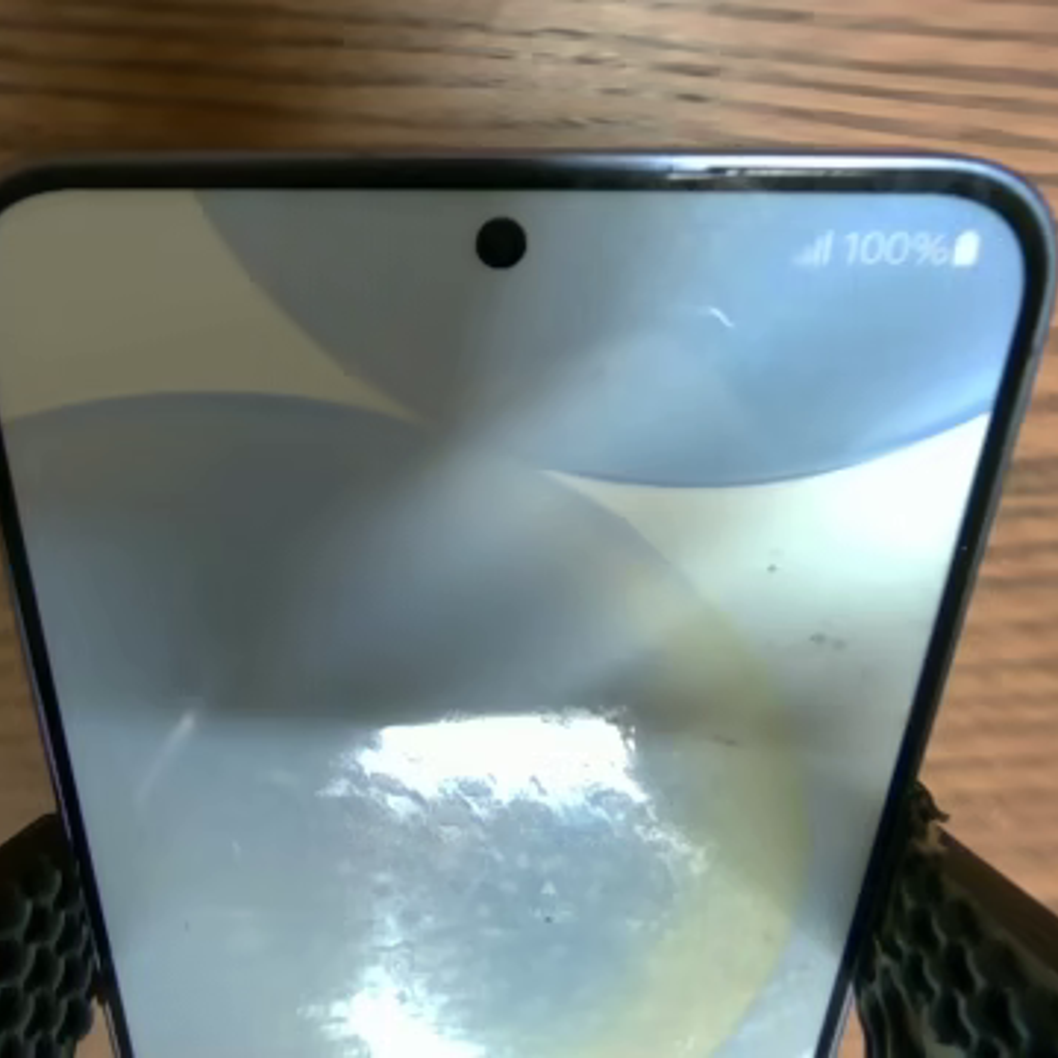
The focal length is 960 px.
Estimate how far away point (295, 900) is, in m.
0.091
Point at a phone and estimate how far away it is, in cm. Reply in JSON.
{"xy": [492, 445], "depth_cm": 7.4}
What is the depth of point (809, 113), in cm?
12.6
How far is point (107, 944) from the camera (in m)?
0.092
